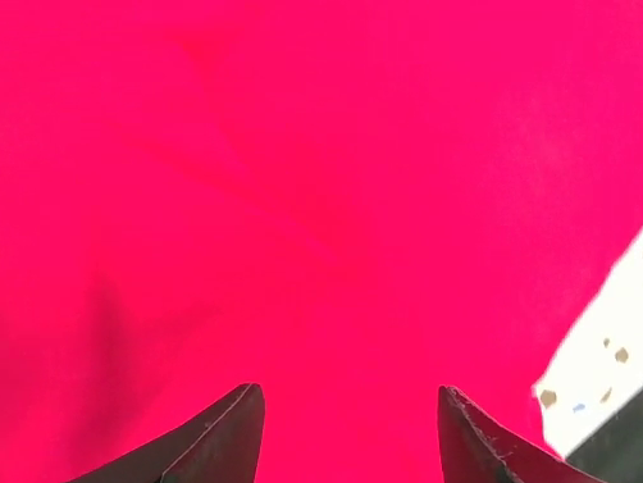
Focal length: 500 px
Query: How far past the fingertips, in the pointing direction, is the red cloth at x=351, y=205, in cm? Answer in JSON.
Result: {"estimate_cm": 11.7}
